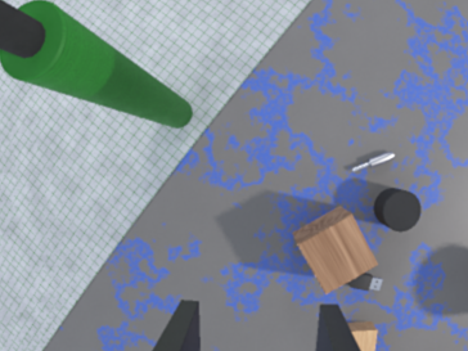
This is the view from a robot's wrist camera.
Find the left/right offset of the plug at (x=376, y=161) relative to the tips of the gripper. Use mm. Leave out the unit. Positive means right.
+107
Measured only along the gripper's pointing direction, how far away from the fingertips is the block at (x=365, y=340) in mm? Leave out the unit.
228
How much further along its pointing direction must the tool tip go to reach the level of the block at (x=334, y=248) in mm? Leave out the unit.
205
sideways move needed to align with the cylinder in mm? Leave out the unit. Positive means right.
+123
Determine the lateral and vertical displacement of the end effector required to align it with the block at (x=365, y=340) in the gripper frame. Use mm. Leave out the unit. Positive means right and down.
[+102, +143]
